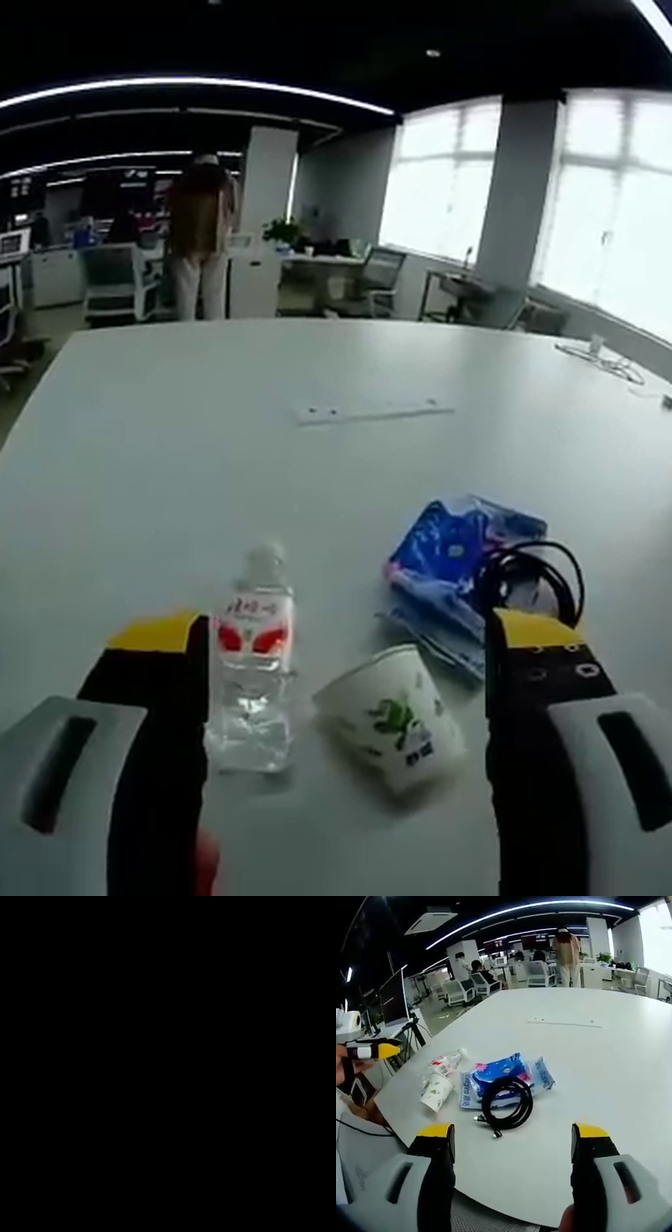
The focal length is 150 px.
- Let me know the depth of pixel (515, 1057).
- approximately 14 in
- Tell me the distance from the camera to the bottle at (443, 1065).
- approximately 15 in
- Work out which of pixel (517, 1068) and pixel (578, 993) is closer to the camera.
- pixel (517, 1068)
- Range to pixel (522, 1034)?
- approximately 19 in
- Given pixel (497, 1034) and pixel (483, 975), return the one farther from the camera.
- pixel (483, 975)
